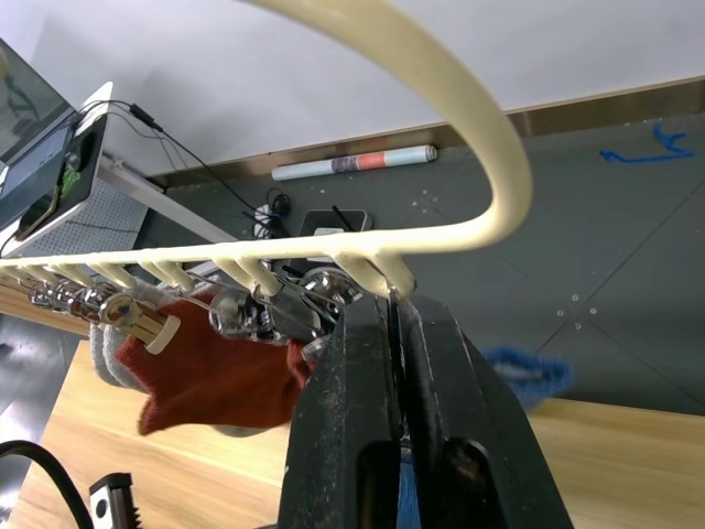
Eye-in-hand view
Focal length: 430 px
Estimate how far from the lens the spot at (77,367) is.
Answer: Looks like 0.615 metres.
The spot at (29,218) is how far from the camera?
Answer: Depth: 0.950 metres.
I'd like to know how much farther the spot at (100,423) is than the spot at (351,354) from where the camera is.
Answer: Estimated 0.468 metres.
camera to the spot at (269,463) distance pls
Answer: Its depth is about 0.379 metres.
